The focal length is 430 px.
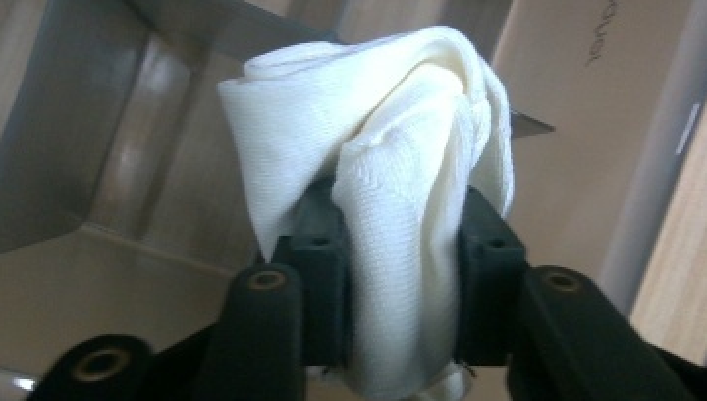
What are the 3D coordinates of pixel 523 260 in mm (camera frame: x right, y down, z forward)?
(30, 11, 76)

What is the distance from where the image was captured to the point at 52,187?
11.3 cm

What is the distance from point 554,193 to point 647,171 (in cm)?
2.3

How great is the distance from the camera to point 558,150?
9.9 centimetres

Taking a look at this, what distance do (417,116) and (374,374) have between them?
0.170ft

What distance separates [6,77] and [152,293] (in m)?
0.086

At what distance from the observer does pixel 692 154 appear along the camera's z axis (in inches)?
6.49

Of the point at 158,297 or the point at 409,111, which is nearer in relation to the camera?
the point at 409,111

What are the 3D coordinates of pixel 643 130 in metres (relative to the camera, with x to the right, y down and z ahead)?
(0.051, -0.012, 0.076)

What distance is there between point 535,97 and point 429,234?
5.7 centimetres

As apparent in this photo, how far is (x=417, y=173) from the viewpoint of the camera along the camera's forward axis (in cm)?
8.5

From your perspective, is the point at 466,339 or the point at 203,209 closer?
the point at 466,339

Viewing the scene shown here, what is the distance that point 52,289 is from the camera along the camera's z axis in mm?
94

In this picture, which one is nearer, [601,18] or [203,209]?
[601,18]

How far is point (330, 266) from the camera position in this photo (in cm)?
7.6

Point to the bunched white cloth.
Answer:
(376, 162)

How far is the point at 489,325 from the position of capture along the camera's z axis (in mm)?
78

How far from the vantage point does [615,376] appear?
0.052 metres
